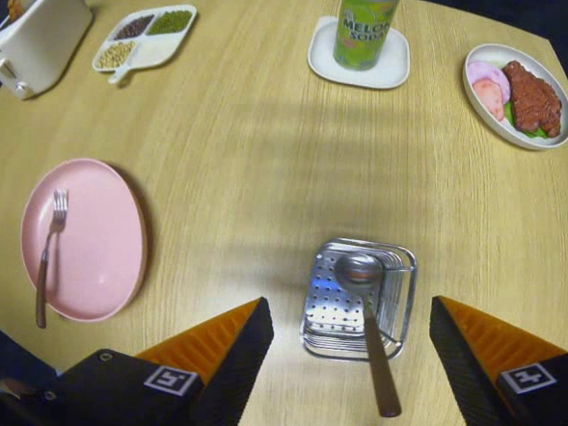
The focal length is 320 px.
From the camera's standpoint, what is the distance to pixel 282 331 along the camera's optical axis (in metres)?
0.294

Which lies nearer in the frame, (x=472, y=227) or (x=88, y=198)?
(x=472, y=227)

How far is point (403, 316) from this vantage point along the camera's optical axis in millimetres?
281

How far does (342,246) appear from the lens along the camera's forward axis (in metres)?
0.302

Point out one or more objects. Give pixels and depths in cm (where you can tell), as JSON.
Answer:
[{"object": "fork", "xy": [49, 253]}, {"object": "wire cutlery holder", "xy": [359, 299]}, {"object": "pink plate", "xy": [98, 242], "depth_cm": 32.1}]

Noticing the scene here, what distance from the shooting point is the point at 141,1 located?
17.00 inches

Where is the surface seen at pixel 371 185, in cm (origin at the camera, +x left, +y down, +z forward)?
(-9.2, -3.3, 32.3)

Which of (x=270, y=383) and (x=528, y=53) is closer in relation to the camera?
(x=270, y=383)

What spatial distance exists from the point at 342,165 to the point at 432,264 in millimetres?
155

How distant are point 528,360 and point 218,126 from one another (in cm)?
36.5

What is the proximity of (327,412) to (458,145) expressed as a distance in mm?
383

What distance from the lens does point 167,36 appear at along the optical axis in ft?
1.232

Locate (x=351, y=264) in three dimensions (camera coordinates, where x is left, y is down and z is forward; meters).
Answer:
(-0.062, 0.057, 0.290)

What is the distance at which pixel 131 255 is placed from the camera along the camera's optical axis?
312 mm

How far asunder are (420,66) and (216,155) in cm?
30.3

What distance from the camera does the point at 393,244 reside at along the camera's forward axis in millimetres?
305

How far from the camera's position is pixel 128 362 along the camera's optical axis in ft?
0.274

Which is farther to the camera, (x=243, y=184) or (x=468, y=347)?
(x=243, y=184)
